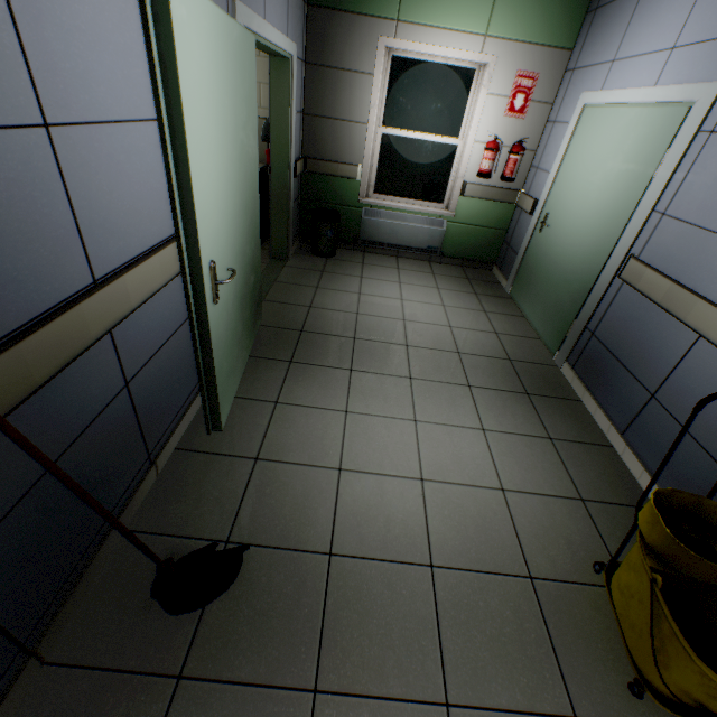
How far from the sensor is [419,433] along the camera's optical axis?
2.49 m

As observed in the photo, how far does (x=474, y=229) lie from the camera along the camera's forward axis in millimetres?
5168

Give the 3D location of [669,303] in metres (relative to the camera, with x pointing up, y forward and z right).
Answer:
(0.35, 2.29, 1.99)

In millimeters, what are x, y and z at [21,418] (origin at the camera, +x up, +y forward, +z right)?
(-182, 1089, -1023)

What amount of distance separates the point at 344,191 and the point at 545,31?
2.78 m

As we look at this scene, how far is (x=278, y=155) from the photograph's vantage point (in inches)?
157

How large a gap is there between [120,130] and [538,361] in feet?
11.5

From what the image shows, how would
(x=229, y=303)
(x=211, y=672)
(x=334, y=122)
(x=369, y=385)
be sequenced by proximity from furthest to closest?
1. (x=334, y=122)
2. (x=369, y=385)
3. (x=229, y=303)
4. (x=211, y=672)

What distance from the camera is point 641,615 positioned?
1450mm

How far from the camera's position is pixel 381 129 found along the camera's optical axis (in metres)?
4.62

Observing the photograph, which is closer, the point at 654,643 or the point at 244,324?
the point at 654,643

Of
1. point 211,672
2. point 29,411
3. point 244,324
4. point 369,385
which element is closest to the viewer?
point 29,411

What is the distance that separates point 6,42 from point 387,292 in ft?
11.9

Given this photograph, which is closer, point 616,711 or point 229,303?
point 616,711

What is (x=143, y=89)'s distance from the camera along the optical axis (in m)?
1.44

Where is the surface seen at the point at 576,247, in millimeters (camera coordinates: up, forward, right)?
(1067, 3432, 2086)

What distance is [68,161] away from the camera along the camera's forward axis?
3.71 feet

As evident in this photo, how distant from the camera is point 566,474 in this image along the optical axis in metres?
2.36

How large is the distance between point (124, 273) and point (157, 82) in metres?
0.67

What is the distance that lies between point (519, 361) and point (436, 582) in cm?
234

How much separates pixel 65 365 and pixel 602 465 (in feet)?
9.89

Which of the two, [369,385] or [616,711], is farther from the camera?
[369,385]

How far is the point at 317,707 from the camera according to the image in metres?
1.30
